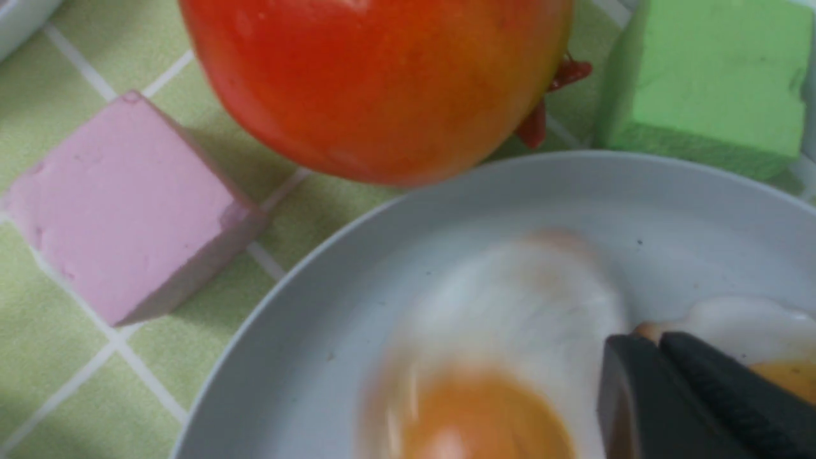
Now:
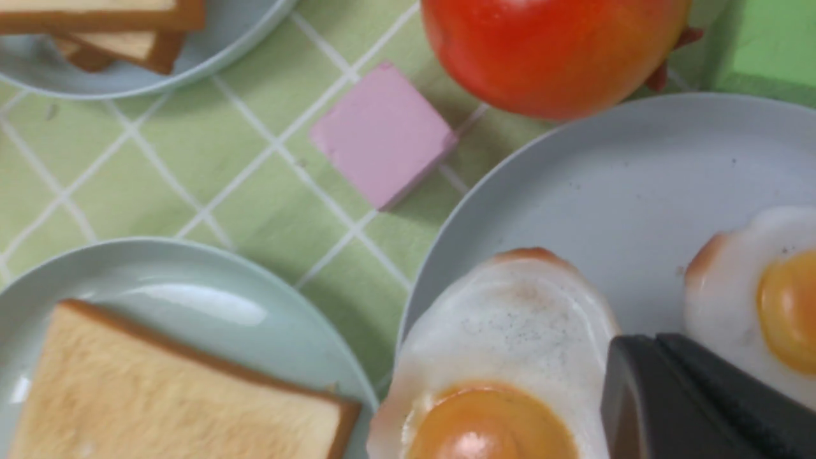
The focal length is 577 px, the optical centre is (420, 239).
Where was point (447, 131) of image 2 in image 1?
[230, 201]
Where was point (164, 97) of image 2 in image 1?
out of view
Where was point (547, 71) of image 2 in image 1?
[354, 109]
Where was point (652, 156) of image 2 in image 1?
[533, 236]
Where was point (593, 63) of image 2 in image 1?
[426, 100]
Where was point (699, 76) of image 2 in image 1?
[591, 130]
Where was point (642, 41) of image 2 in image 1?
[501, 69]
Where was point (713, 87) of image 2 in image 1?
[607, 144]
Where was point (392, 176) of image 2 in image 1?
[136, 271]
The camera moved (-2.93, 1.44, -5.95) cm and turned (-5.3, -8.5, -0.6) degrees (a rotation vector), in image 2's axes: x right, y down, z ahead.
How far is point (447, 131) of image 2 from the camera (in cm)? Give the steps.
Match in image 1: (230, 201)
Lens distortion: small
Without the rotation = (230, 201) rotated by (5.3, 8.5, 0.6) degrees = (320, 148)
Disparity in x = 320 - 447 = -127 px
Pixels from centre = 320 - 420 = -100 px
Depth = (focal length * move right - pixels from centre * move ahead) / disparity = (577 * (-2.93) - (-100) * (-5.95)) / (-127) = (-1690.61 - 595) / (-127) = -2285.61 / (-127) = 18.0 cm
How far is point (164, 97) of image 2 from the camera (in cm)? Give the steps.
Match in image 1: out of view, so can't triangulate
Estimated depth ≈ 23.4 cm
